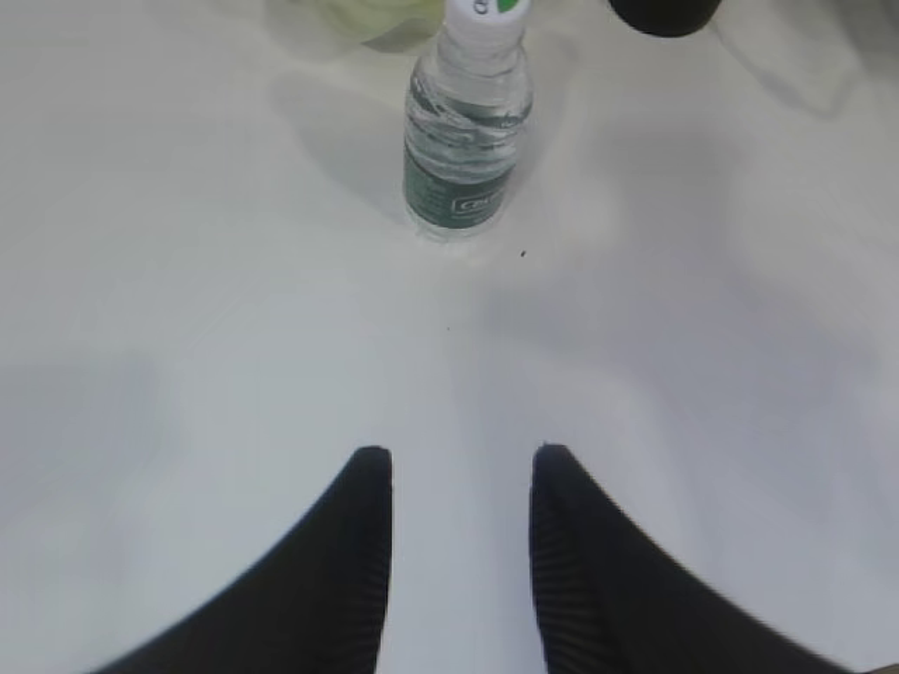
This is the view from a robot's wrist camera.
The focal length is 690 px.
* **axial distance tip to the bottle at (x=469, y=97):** 20.8 cm
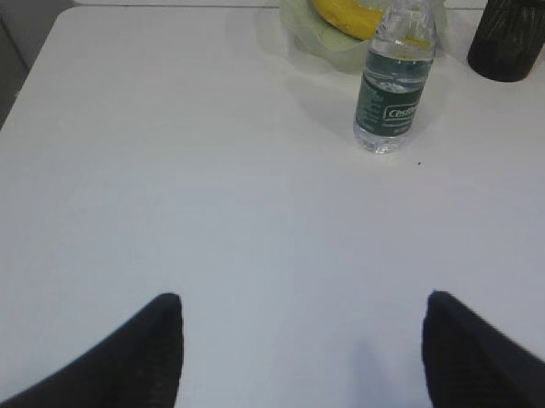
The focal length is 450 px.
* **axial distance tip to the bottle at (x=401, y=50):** 31.0 cm
